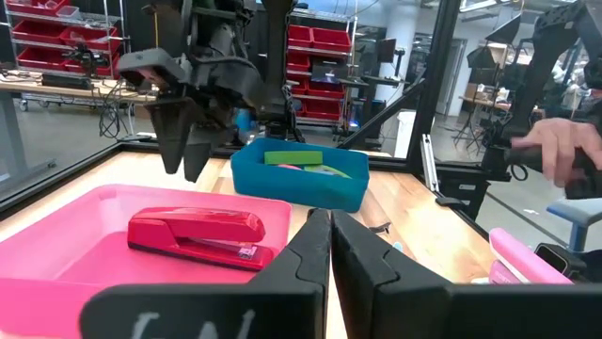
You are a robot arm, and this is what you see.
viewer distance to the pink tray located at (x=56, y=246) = 12.7 in.
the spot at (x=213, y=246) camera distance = 14.7 in.
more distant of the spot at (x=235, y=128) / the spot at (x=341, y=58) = The spot at (x=341, y=58).
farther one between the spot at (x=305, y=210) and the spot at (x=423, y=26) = The spot at (x=423, y=26).
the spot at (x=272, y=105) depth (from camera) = 27.1 in.
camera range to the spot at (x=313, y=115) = 154.6 in.
